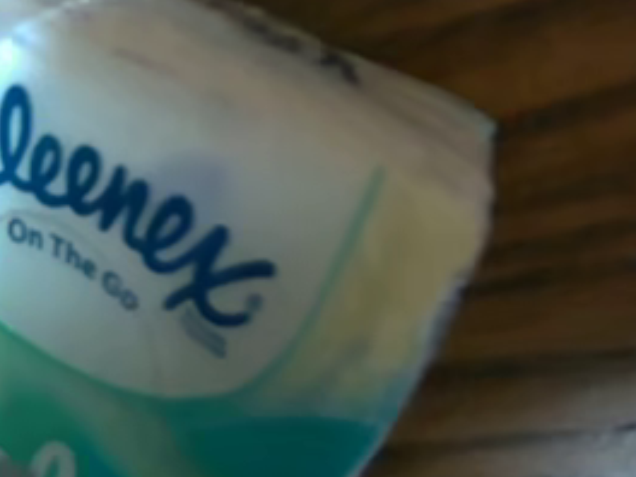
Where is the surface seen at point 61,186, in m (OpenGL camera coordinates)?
(-0.020, 0.004, -0.059)

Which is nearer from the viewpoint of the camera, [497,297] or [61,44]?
[61,44]

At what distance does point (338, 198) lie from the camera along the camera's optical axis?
0.200 feet

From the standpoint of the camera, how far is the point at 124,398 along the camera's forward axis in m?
0.064

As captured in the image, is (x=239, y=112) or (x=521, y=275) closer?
(x=239, y=112)

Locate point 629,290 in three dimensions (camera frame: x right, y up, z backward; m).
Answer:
(0.029, -0.005, -0.080)

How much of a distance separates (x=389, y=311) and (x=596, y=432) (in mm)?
34

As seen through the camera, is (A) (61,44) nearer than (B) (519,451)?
Yes

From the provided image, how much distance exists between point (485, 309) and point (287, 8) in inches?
1.41

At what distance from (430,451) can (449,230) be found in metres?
0.036

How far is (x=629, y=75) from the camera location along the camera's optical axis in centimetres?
7.3

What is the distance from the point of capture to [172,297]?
6.2cm

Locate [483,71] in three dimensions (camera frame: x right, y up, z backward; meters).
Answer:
(0.014, 0.015, -0.075)

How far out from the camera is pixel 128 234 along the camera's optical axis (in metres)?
0.060

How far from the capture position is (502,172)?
78mm

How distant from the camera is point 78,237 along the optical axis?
0.198 ft

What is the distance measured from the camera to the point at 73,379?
6.4 centimetres

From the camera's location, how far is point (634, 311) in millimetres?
81

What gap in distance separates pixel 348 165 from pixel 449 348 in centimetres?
3.3

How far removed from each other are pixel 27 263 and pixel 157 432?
0.018 m
